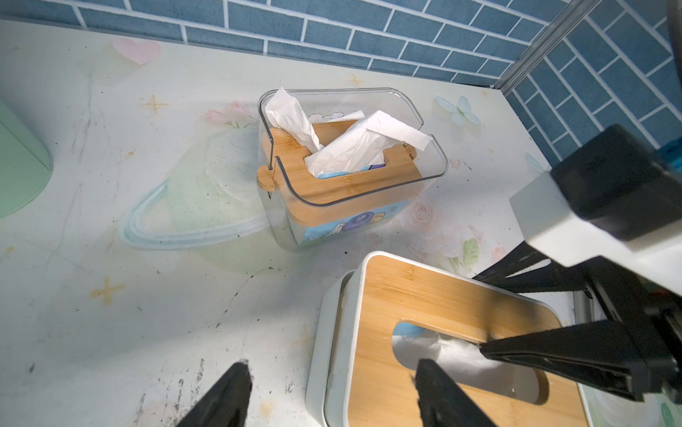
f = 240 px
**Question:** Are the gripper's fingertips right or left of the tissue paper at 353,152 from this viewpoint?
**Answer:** left

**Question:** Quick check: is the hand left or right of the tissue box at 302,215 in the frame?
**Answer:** right

